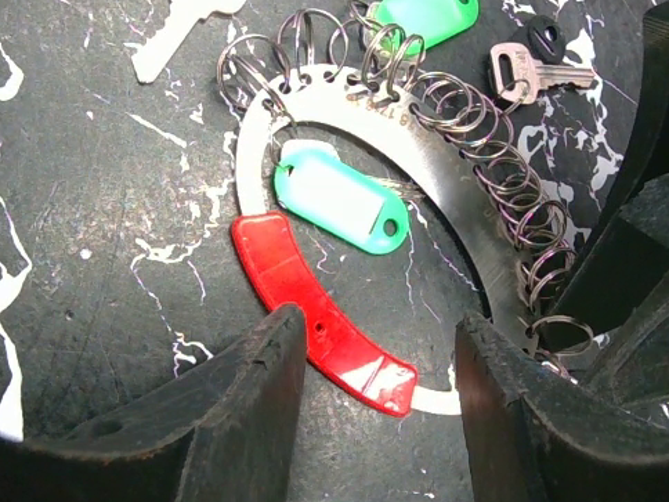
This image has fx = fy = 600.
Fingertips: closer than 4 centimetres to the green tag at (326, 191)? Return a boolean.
False
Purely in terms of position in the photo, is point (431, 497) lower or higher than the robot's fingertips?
Lower
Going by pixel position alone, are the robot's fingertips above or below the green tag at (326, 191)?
Below
